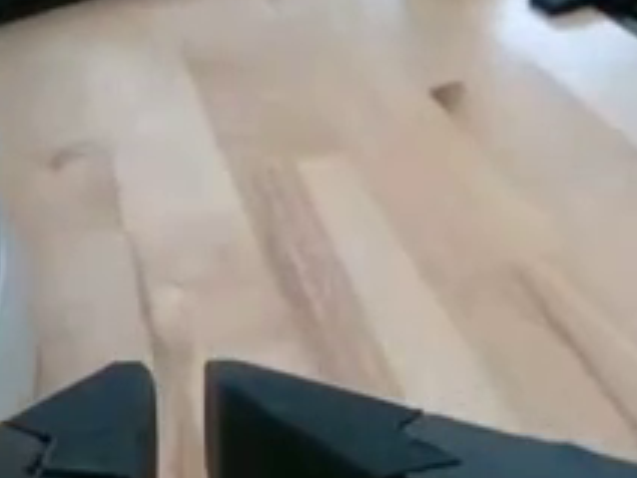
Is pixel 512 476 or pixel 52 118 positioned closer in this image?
pixel 512 476

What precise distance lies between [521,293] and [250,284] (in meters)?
0.088

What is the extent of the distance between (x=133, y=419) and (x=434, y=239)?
0.926 ft

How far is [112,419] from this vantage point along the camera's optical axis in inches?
3.13

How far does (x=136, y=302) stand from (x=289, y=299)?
0.182 ft

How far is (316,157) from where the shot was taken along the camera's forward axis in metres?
0.414

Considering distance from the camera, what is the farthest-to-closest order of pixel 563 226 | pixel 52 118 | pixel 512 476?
pixel 52 118 > pixel 563 226 > pixel 512 476

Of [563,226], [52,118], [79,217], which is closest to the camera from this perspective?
[563,226]

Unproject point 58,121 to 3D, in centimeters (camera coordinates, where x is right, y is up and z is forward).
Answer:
(-13.2, 6.0, 48.4)

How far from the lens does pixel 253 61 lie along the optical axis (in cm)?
50.3

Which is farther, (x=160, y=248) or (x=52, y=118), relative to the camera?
(x=52, y=118)

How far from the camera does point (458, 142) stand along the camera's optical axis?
0.408 metres

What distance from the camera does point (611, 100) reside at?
41.6 centimetres

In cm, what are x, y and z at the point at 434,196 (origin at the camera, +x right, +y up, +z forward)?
(4.0, 1.5, 37.8)

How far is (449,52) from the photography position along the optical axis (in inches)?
18.75

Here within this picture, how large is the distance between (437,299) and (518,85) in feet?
0.471

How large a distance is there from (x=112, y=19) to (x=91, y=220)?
0.232 m

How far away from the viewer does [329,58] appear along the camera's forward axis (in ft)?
1.612

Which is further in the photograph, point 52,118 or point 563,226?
point 52,118

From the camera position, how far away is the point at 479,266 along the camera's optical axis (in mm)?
342

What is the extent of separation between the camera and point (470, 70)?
45.8 cm

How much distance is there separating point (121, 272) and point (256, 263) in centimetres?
5.2

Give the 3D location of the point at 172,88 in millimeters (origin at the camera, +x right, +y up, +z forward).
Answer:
(-74, 76, 492)
